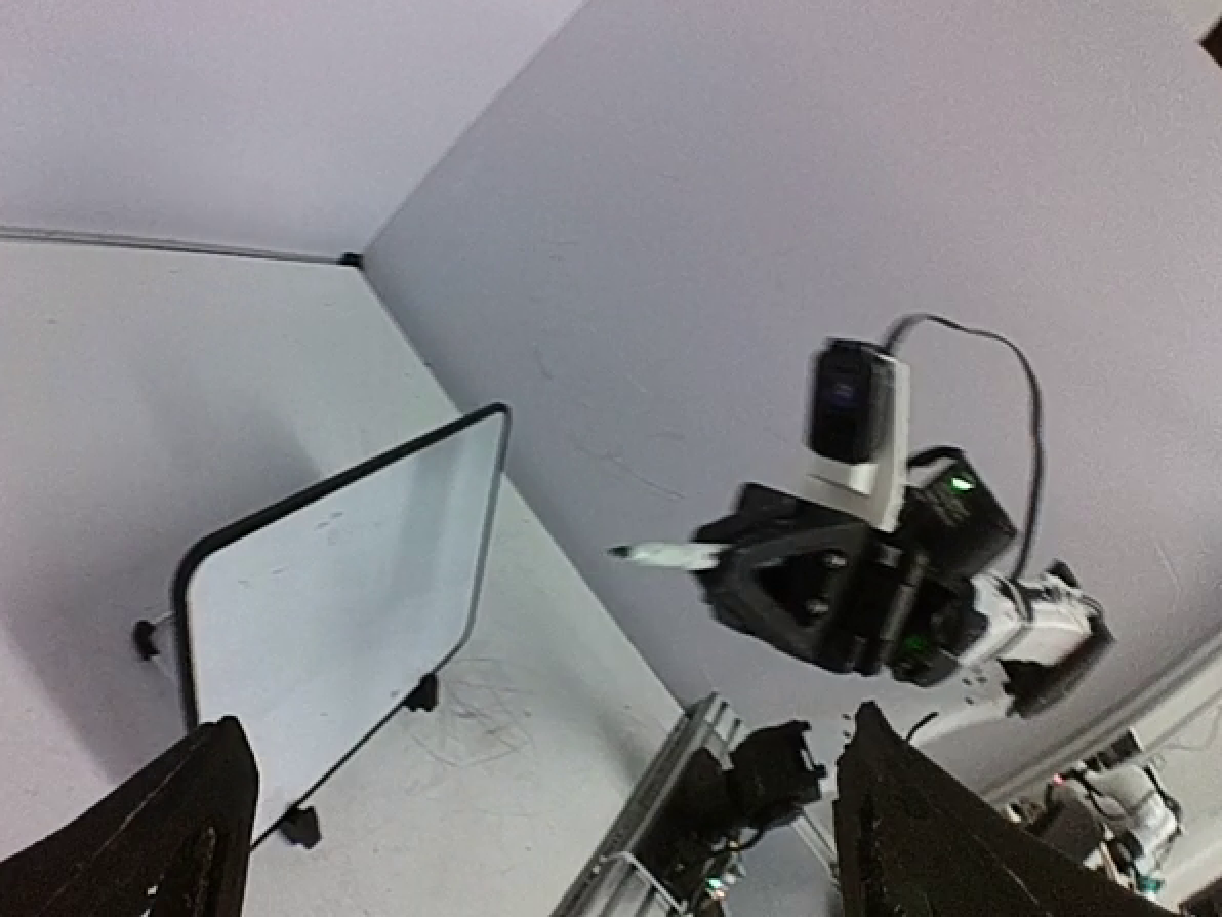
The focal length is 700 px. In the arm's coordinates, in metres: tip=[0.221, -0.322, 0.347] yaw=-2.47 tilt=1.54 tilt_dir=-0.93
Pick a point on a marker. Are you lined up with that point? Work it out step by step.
Marker: at (669, 554)
Where the gripper would land if lowered straight down: below the picture
Offset right in the picture ~ 0.071 m
Offset up in the picture ~ 0.121 m
Picture right, in the arm's axes = (cos(yaw), sin(yaw)) = (cos(-2.47), sin(-2.47)) = (-0.783, -0.622)
Picture up, in the arm's axes = (-sin(yaw), cos(yaw)) = (0.622, -0.783)
Move = offset right * picture right + offset up * picture up = 0.071 * (-0.783, -0.622) + 0.121 * (0.622, -0.783) = (0.020, -0.139) m
Target = tip + move = (0.221, -0.322) + (0.020, -0.139) = (0.241, -0.461) m
Distance to move = sqrt(0.020**2 + (-0.139)**2) = 0.140 m
Lined up (within 0.02 m)? 0.140 >= 0.02, so no
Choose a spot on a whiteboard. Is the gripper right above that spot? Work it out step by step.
Whiteboard: at (343, 589)
Where the gripper would land if lowered straight down: below the picture
Offset right in the picture ~ 0.027 m
Offset up in the picture ~ 0.204 m
Picture right, in the arm's axes = (cos(yaw), sin(yaw)) = (cos(-2.47), sin(-2.47)) = (-0.783, -0.622)
Picture up, in the arm's axes = (-sin(yaw), cos(yaw)) = (0.622, -0.783)
Move = offset right * picture right + offset up * picture up = 0.027 * (-0.783, -0.622) + 0.204 * (0.622, -0.783) = (0.106, -0.177) m
Target = tip + move = (0.221, -0.322) + (0.106, -0.177) = (0.327, -0.499) m
Distance to move = sqrt(0.106**2 + (-0.177)**2) = 0.206 m
Lined up (within 0.02 m)? 0.206 >= 0.02, so no
